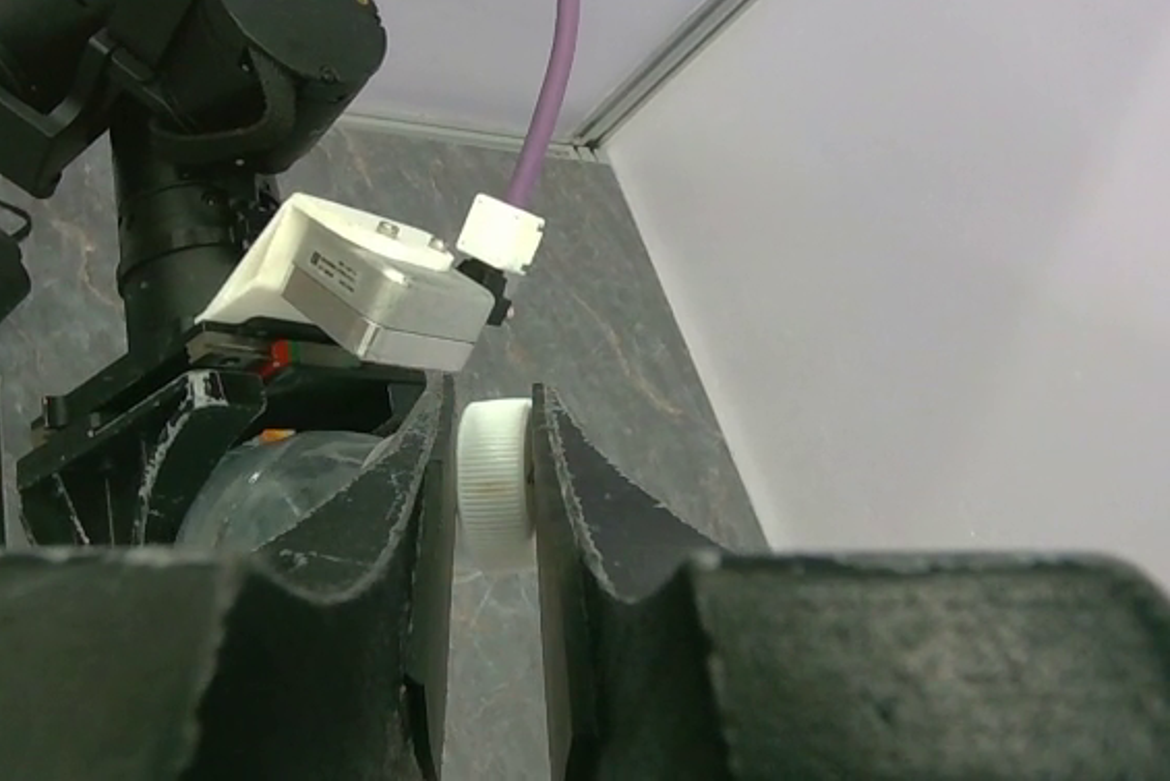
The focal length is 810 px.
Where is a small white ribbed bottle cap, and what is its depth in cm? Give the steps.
Pixel: (491, 485)
Edge pixels: (492, 401), (497, 572)
Size in the image = √((497 - 492)² + (572 - 401)²) = 171 px
True size ≈ 3.1 cm
Depth = focal length · true size / size in the image = 810 · 3.1 / 171 = 14.7 cm
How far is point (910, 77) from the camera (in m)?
0.788
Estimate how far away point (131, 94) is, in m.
0.256
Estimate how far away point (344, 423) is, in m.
0.266
